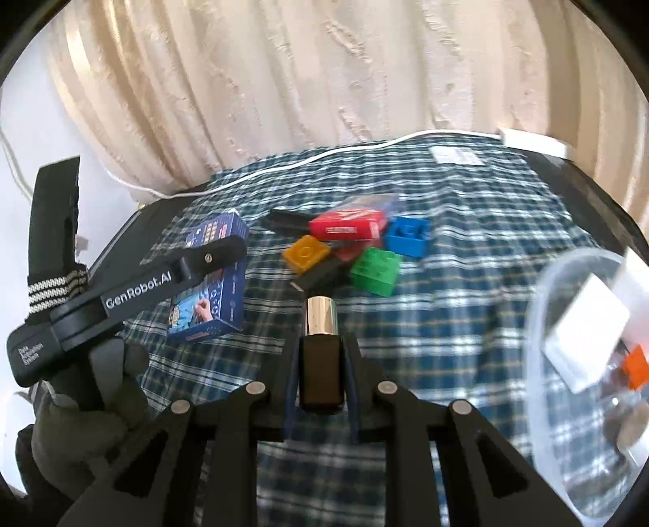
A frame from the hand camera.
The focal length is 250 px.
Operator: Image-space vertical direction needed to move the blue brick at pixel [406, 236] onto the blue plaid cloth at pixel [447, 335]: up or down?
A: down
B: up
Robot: A: down
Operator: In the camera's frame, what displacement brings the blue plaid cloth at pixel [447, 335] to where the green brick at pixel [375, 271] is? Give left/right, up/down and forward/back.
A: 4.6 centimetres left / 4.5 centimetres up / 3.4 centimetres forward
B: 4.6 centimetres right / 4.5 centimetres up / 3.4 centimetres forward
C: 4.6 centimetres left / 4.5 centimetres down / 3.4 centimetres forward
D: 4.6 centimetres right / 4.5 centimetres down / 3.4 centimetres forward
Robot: A: 4.6 centimetres left / 4.5 centimetres up / 3.4 centimetres forward
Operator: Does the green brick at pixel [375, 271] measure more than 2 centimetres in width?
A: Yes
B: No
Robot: A: Yes
